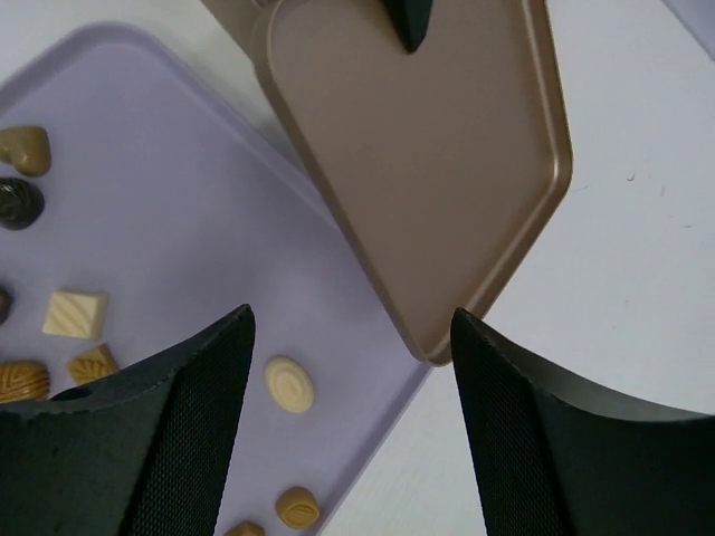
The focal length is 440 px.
**Question:** Is pulling the cream-white square to the right in the photo a way to move it away from the lid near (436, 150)?
A: no
B: yes
**Answer:** A

**Question:** If the image's left-right axis were reversed, which side of the lid would the cream-white square be on: right or left?
A: left
B: right
**Answer:** B

